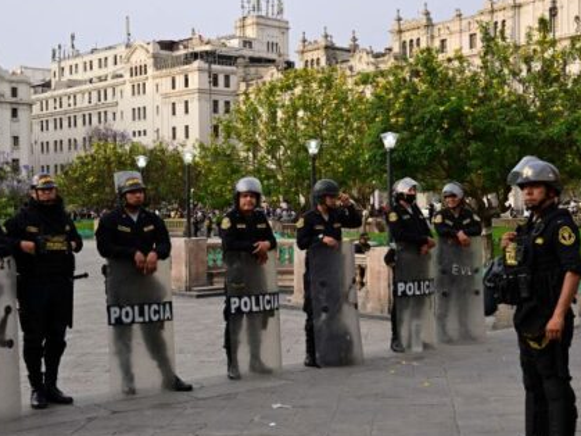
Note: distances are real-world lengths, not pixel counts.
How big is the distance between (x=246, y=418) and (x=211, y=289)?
13121mm

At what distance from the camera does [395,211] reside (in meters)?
10.9

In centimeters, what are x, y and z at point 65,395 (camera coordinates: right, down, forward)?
(-209, 165, 892)

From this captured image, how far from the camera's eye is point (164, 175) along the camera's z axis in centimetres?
6744

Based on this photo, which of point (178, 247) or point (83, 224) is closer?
point (178, 247)

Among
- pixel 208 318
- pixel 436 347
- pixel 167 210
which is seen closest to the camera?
pixel 436 347

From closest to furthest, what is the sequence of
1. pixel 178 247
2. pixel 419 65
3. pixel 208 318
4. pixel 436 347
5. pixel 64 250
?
1. pixel 64 250
2. pixel 436 347
3. pixel 208 318
4. pixel 178 247
5. pixel 419 65

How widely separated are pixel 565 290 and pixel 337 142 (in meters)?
35.7

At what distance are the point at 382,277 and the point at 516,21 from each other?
2155 inches

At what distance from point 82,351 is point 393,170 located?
653 inches

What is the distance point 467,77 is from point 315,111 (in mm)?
14969

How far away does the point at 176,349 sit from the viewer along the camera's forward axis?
12.8 m

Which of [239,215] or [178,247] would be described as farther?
[178,247]

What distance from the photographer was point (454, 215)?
11415 mm

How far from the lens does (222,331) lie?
48.0ft

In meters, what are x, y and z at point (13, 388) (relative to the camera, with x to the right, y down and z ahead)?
(-2.30, 1.41, 7.98)

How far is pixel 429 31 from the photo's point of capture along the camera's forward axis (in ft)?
240

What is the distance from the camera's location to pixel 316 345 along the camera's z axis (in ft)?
33.4

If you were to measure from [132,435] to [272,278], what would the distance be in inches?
115

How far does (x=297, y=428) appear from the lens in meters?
7.21

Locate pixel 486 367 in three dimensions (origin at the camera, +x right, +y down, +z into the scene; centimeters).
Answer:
(206, 157, 985)

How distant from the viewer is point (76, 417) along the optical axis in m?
7.90

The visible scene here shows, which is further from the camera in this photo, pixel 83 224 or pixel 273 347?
pixel 83 224
